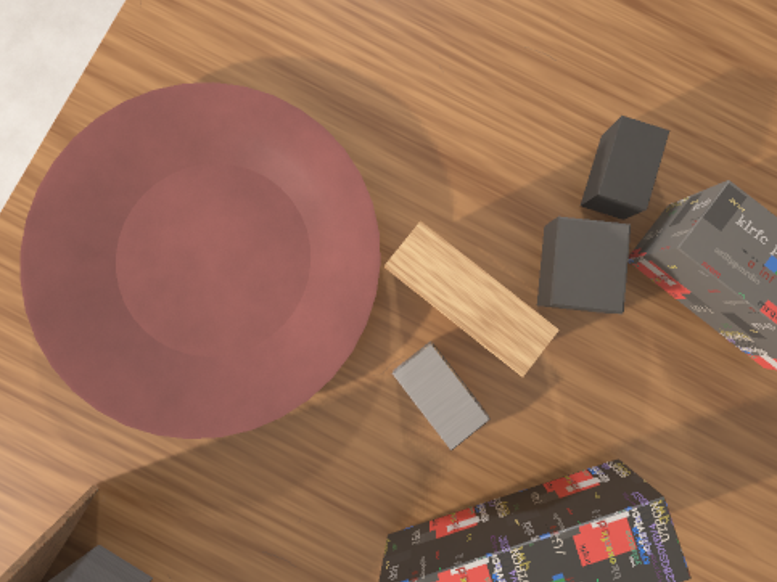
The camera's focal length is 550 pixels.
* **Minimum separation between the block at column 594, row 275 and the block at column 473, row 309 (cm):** 1.1
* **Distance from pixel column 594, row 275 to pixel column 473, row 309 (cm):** 8.1
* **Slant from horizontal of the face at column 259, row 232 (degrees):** 0
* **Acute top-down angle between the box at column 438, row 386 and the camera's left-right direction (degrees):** 52
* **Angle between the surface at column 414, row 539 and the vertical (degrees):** 0
